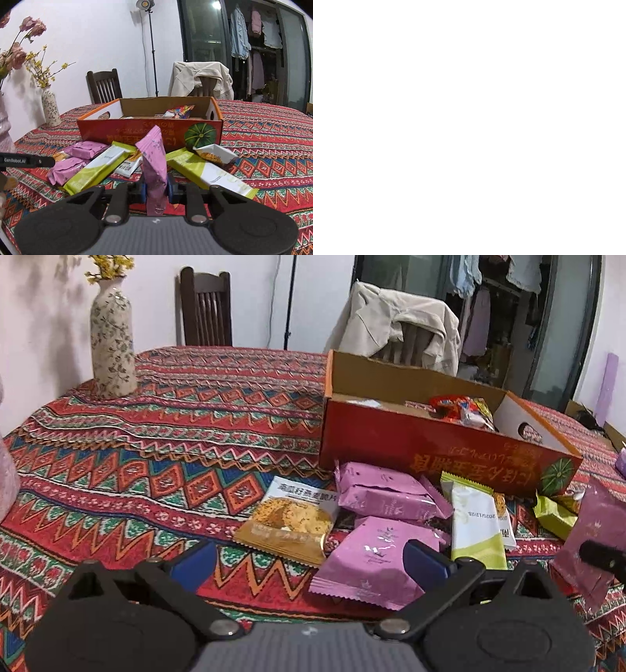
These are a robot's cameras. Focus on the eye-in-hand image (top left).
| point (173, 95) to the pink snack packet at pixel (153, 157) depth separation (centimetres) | 111 |
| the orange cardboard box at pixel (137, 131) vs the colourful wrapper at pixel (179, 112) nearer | orange cardboard box |
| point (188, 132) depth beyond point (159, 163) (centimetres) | 15 |
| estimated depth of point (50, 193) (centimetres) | 19 |
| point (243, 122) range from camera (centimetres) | 40 |
